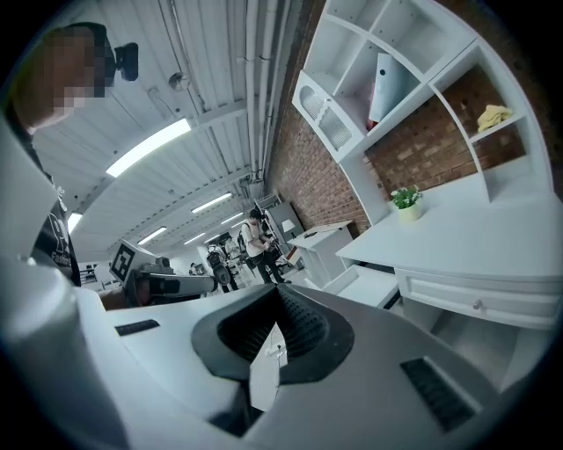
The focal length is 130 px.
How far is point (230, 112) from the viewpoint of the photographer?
1452 millimetres

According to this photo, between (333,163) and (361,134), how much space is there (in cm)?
74.5

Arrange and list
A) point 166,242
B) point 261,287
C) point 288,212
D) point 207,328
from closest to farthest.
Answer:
point 207,328, point 261,287, point 288,212, point 166,242

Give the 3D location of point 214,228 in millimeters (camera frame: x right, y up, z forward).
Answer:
(-2116, -225, 4179)

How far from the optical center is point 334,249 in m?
1.34

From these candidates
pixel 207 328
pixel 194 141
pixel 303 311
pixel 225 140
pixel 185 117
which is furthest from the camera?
pixel 225 140

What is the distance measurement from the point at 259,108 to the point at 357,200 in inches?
65.61

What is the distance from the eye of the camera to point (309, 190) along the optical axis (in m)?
2.03

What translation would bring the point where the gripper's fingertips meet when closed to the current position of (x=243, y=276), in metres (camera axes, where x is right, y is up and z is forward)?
(-0.923, -1.442, 3.271)

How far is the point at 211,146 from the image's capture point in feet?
6.87

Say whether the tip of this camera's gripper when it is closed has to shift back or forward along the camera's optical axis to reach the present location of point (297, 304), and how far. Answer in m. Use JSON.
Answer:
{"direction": "back", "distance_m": 0.029}

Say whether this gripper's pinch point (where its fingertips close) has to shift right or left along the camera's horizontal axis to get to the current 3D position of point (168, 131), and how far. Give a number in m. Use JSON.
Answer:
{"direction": "left", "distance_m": 1.177}

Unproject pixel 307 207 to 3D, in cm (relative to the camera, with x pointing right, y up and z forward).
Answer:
(54.6, 24.8, 238.2)

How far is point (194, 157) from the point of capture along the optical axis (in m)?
2.12

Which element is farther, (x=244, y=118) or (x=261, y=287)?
(x=244, y=118)

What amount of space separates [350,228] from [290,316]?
170.2 centimetres

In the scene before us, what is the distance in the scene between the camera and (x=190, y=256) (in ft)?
12.94

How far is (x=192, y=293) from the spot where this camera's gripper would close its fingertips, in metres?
0.14

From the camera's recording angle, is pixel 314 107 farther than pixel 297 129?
No

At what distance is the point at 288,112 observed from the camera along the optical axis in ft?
4.74

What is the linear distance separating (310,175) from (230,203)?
3.15 meters

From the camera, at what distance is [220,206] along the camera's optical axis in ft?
13.67

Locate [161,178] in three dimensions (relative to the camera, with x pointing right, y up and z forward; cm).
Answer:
(-226.0, 82.9, 202.7)

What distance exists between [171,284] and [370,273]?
0.81 m

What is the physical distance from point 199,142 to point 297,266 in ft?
10.11

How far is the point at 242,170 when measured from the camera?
3.37 meters

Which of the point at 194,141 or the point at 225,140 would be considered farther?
the point at 225,140
